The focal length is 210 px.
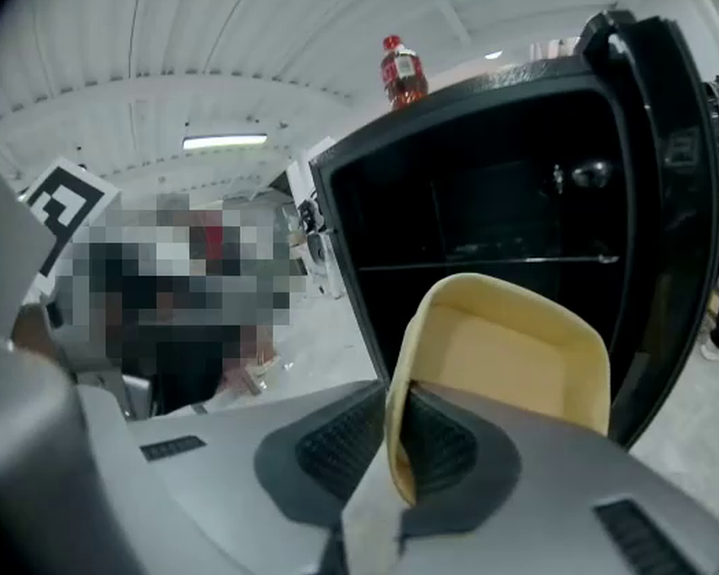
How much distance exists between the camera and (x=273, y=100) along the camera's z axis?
2.000 metres

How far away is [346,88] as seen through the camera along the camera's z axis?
6.976 feet

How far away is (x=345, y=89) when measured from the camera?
215.4 centimetres

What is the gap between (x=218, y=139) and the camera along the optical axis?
6.551 feet

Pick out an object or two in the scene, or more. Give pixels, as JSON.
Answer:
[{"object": "open door", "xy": [675, 202]}, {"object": "pale yellow container", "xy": [512, 351]}, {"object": "thin shelf", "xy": [420, 265]}]

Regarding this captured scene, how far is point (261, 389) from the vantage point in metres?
1.384
